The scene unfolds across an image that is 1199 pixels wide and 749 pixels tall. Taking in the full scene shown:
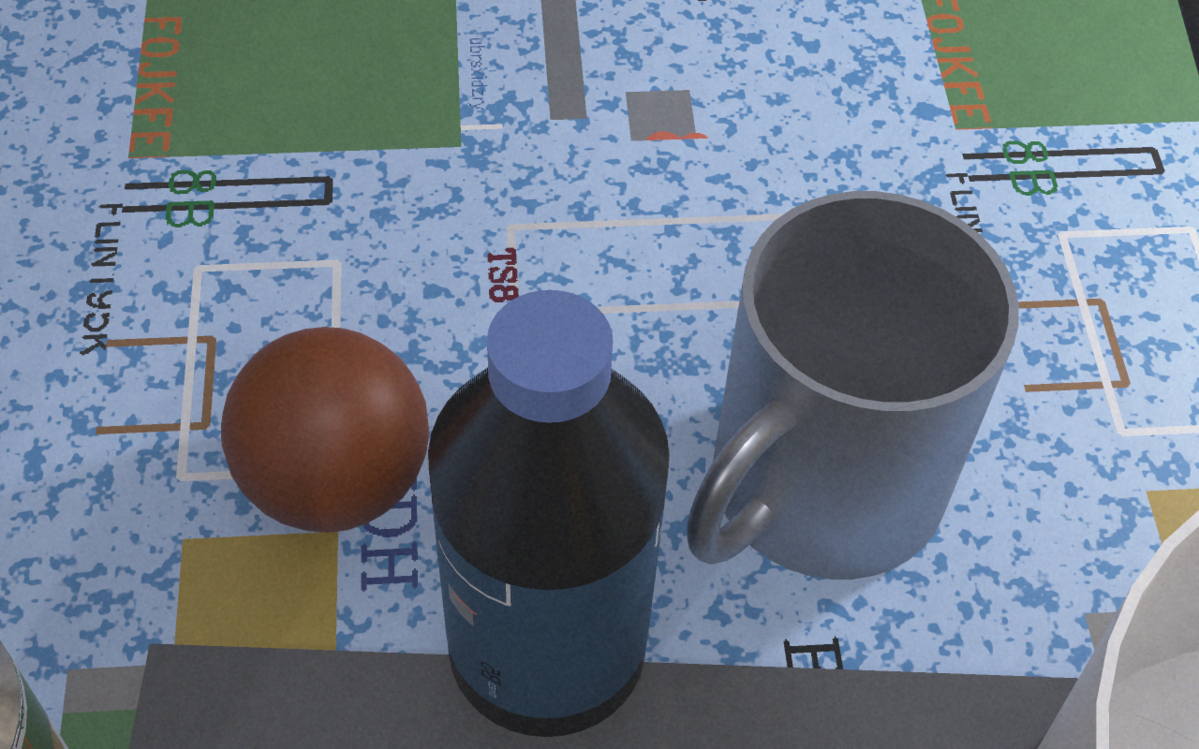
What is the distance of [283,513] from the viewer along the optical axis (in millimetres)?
514

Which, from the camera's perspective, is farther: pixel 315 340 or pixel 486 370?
pixel 315 340

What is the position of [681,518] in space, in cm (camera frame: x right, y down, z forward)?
(2.8, 4.9, 55.5)

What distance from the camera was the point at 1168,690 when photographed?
519 millimetres

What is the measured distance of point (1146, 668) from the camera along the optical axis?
52.3 cm

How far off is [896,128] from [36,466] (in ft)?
1.162

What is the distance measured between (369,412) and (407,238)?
0.133 m

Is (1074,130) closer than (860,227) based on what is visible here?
No

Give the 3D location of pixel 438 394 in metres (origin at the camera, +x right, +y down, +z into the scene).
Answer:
(-0.057, 0.007, 0.581)

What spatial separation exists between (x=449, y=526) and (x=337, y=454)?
8.7 cm

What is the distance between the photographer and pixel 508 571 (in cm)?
42.1

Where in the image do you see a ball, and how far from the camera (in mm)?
[324, 429], 499 mm

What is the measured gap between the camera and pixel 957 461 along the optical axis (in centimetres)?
50.5

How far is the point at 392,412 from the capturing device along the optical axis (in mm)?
510

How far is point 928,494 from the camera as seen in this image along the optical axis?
510 mm

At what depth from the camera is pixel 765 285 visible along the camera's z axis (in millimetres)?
516

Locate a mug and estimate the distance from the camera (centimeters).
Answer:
(862, 335), 56.2 centimeters

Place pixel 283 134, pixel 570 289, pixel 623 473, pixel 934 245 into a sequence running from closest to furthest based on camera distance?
1. pixel 623 473
2. pixel 934 245
3. pixel 570 289
4. pixel 283 134

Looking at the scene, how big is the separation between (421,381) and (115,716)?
155 millimetres
